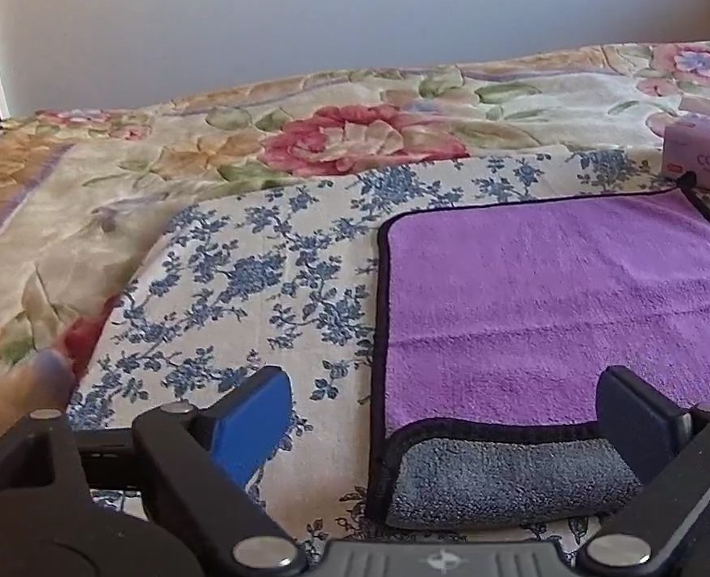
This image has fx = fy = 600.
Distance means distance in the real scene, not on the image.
Input: Straight-line distance, the point at <525, 111> to the point at <541, 292>? Round it. Use a full sentence.
Output: Measured in 3D, the distance from the point at <525, 111> to the point at <541, 292> is 51 cm.
Input: the point at <525, 111> or the point at <42, 12> nearer to camera
Use a full sentence.
Output: Between the point at <525, 111> and the point at <42, 12>, the one more in the foreground is the point at <525, 111>.
Input: Can you estimate how far the point at <42, 12> is from the point at <61, 508>? Round it. Use a full sentence.
Output: As the crow flies, the point at <61, 508> to the point at <42, 12> is 201 cm.
